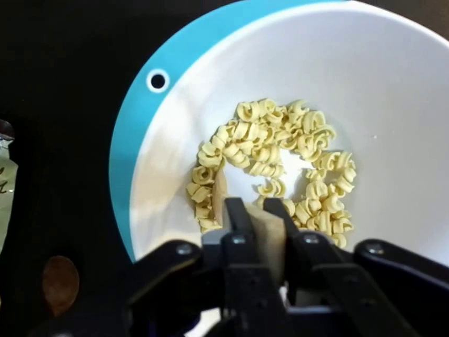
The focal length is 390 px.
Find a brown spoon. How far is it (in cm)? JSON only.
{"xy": [60, 284], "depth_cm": 43.8}
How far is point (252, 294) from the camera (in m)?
0.093
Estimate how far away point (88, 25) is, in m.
0.398
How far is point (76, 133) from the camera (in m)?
0.414
